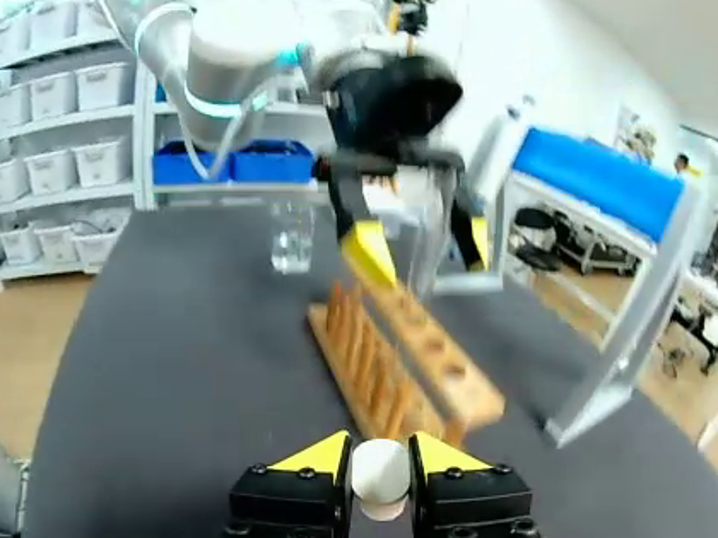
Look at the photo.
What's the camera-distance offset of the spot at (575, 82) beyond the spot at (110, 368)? 97.3 in
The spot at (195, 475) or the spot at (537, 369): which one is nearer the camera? the spot at (195, 475)
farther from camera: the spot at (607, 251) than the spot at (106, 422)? yes
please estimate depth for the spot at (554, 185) 13.7 in
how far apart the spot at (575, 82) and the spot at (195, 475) 155.8 in
